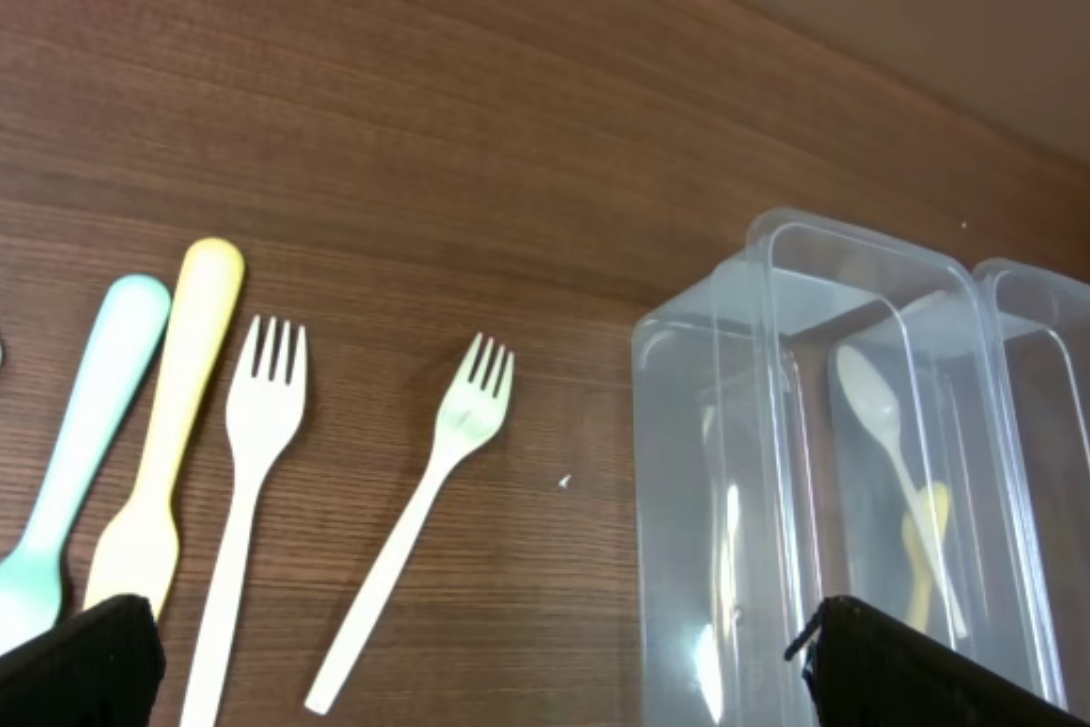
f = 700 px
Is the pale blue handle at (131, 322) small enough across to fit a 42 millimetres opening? Yes
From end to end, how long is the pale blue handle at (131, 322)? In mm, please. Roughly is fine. 101 millimetres
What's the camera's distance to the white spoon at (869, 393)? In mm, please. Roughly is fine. 380 millimetres
